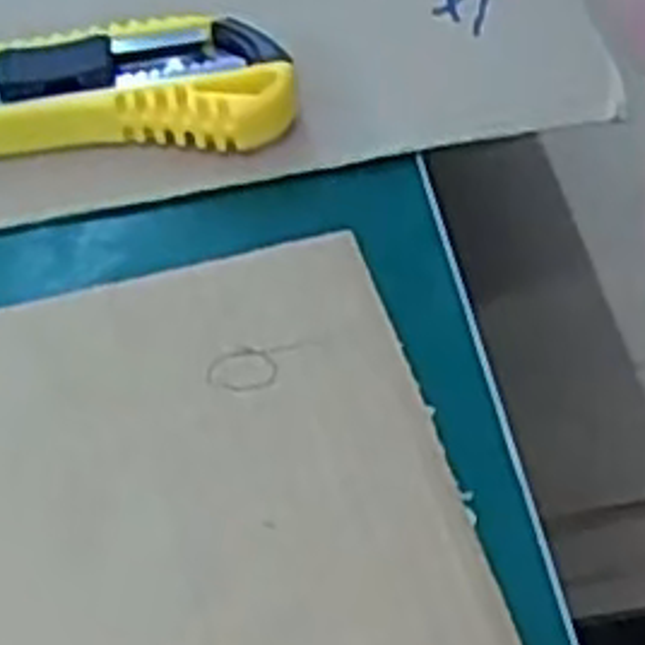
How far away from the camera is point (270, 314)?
32.5 centimetres

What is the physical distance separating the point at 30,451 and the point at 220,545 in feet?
0.160

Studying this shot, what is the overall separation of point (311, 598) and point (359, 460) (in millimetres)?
35

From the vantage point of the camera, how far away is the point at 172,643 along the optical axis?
279mm

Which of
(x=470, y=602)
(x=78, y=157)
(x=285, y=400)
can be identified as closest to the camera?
(x=470, y=602)

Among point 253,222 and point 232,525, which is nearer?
point 232,525

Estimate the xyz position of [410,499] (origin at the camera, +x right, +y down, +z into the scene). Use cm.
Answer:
(1.9, 3.9, 29.9)

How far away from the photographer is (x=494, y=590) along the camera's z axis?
285 millimetres

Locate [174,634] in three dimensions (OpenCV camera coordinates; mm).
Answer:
(-31, 65, 280)

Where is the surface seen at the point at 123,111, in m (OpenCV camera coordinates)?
(-0.049, -0.052, 0.346)

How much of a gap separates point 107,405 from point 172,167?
0.071m

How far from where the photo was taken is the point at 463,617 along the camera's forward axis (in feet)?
0.923

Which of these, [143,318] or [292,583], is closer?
[292,583]

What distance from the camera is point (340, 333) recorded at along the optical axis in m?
0.324

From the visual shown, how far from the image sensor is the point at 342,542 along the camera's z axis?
0.962ft

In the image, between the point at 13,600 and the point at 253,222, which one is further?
the point at 253,222

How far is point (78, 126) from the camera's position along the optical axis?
13.65 inches

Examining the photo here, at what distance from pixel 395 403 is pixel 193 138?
8.8 cm

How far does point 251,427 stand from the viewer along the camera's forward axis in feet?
1.013

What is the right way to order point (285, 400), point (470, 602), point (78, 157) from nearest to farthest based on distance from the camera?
point (470, 602), point (285, 400), point (78, 157)

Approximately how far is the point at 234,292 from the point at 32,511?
0.072 m

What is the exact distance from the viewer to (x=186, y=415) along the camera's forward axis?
0.311m
